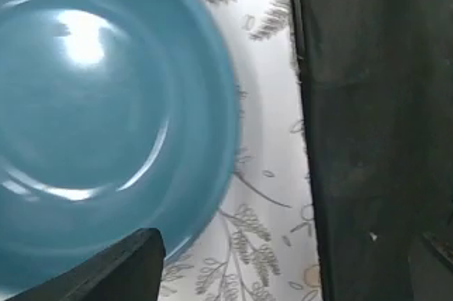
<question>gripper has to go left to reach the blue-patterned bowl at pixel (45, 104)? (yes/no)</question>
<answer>yes</answer>
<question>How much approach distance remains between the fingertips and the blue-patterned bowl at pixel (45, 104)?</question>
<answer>2.4 in</answer>
